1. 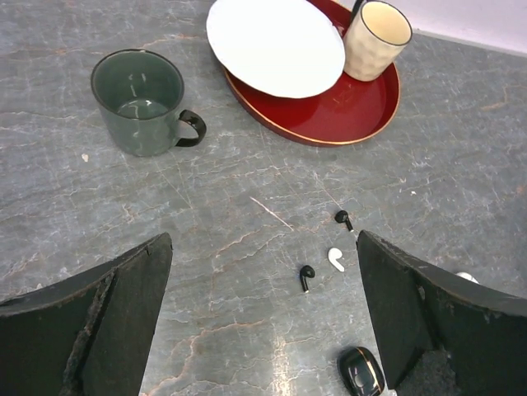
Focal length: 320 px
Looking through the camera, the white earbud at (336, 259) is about 414mm away.
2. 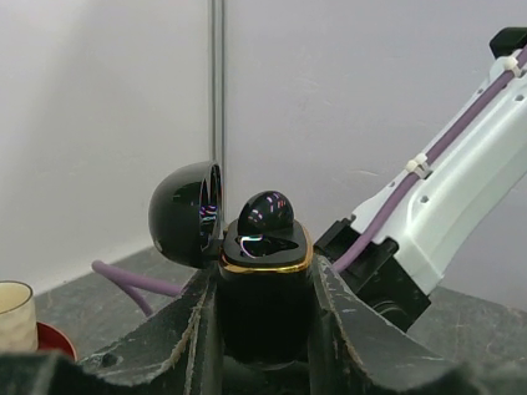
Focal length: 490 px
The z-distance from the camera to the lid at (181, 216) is 123mm.
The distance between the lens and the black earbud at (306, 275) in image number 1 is 388mm.
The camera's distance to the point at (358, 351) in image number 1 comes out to 361mm.
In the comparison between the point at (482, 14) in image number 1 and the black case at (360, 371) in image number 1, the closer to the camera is the black case at (360, 371) in image number 1.
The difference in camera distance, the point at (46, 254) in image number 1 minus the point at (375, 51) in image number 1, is -148mm.
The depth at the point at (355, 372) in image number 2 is 69mm.
